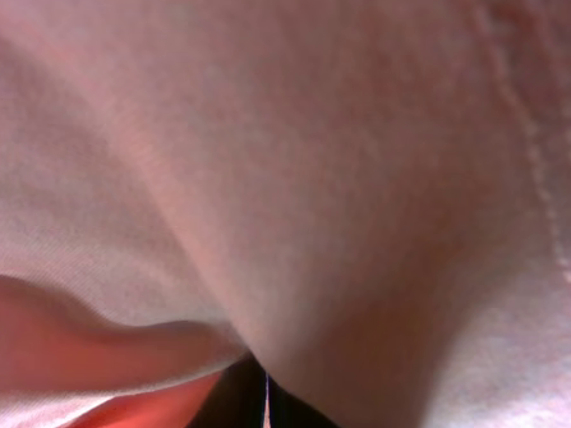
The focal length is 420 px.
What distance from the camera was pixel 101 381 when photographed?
0.325 ft

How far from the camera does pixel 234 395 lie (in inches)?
2.61

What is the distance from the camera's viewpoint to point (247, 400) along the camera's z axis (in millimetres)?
67

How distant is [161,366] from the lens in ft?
0.32

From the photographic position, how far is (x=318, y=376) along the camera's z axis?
0.256 feet

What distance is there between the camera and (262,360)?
0.08 m
